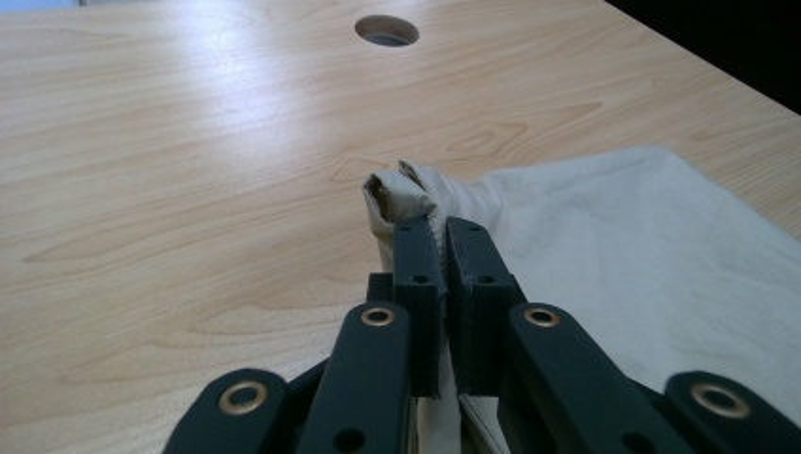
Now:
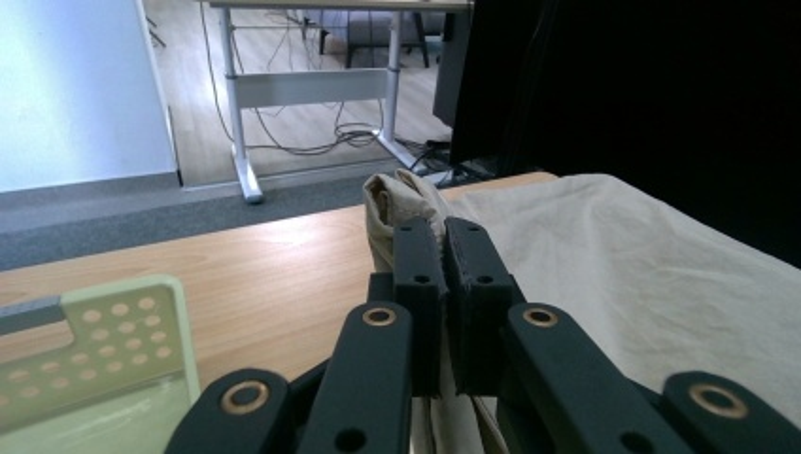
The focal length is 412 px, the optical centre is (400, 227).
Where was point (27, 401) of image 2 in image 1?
out of view
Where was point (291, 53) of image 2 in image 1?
out of view
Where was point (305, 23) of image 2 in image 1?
out of view
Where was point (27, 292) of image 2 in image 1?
out of view
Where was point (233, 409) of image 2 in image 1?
on the gripper
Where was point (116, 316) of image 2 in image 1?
out of view
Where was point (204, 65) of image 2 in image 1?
out of view
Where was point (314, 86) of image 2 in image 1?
out of view
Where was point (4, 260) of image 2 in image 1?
out of view
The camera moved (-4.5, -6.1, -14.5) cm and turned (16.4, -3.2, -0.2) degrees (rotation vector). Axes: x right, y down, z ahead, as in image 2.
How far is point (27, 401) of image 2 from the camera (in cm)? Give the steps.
Same point in image 1: out of view, so can't triangulate
Depth by eye ≈ 26.0 cm
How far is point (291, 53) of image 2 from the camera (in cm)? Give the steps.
Same point in image 1: out of view, so can't triangulate
Depth by eye ≈ 356.1 cm
